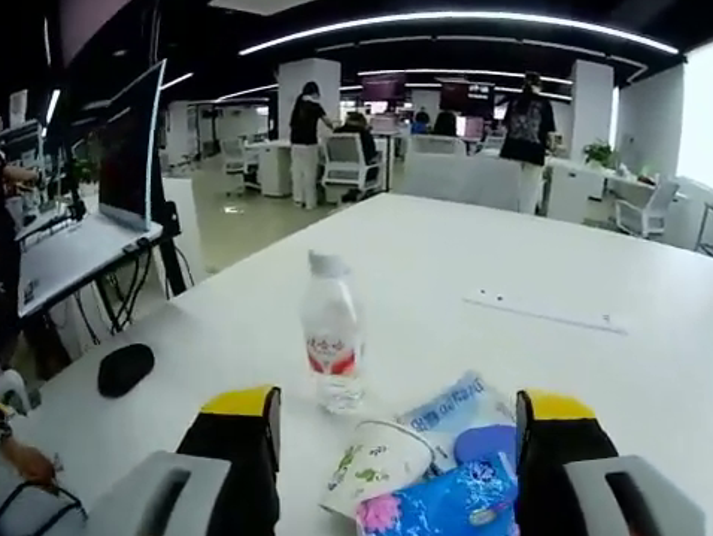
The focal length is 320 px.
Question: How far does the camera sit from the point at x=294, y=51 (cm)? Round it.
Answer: Roughly 460 cm from the viewpoint.

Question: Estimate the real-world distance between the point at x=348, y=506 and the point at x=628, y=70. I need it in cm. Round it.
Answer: Roughly 654 cm in a straight line.

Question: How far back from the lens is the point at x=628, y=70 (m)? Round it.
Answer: I'd say 3.05 m.

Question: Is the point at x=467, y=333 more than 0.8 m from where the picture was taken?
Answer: No

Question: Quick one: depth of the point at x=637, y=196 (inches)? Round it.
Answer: The camera is 82 in from the point at x=637, y=196.

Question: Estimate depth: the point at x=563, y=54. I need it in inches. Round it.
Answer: It's about 144 in away.

